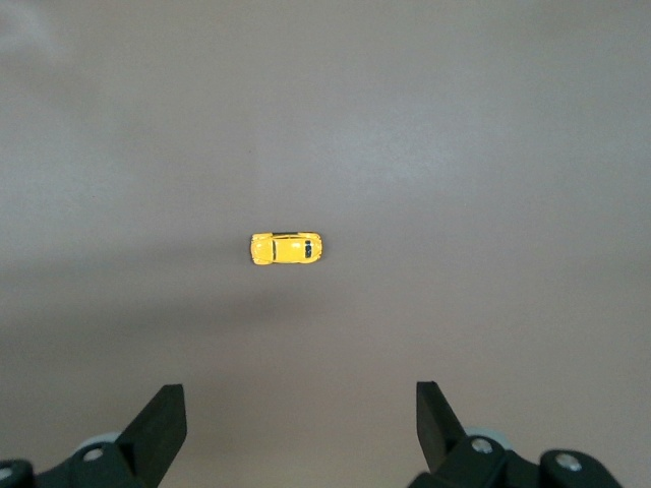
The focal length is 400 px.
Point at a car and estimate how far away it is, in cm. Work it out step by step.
Pixel: (286, 248)
Endpoints: (250, 249), (322, 247)
Size in the image = sqrt((322 - 250)^2 + (249 - 247)^2) = 72 px
True size ≈ 10.4 cm
Depth = focal length * true size / size in the image = 400 * 10.4 / 72 = 57.8 cm
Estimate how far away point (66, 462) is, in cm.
10.5
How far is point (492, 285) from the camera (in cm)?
61.1
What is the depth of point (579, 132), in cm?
58.3
